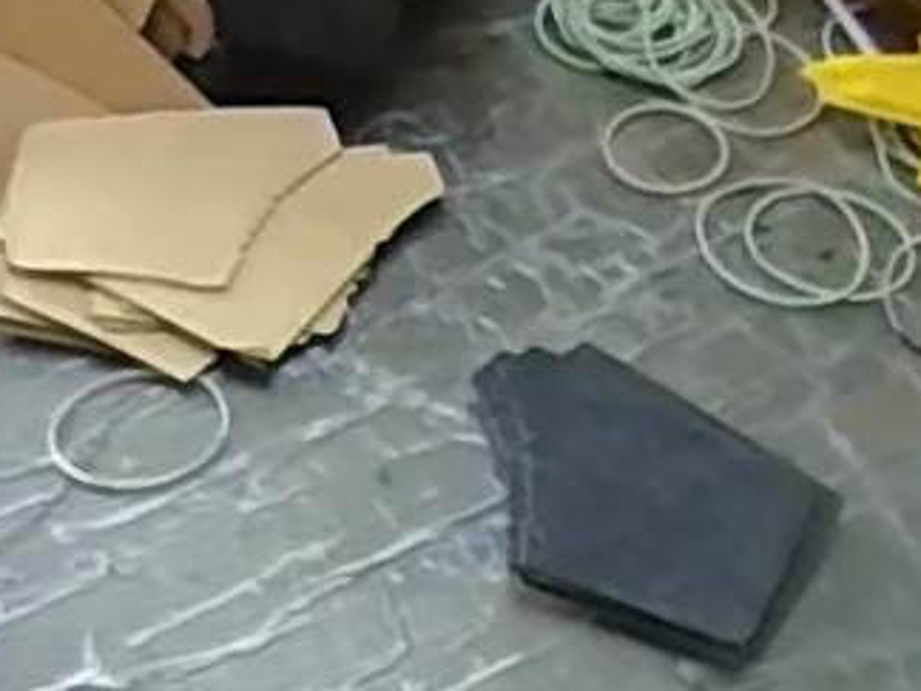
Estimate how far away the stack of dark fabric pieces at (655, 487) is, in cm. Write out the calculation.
Endpoints: (473, 379), (812, 573)
Real size ≈ 10.4 cm
Size in the image = √((812 − 473)² + (573 − 379)²) = 391 px
Focal length ≈ 1680 px
Distance = focal length × real size ÷ size in the image = 1680 × 10.4 ÷ 391 = 44.7 cm
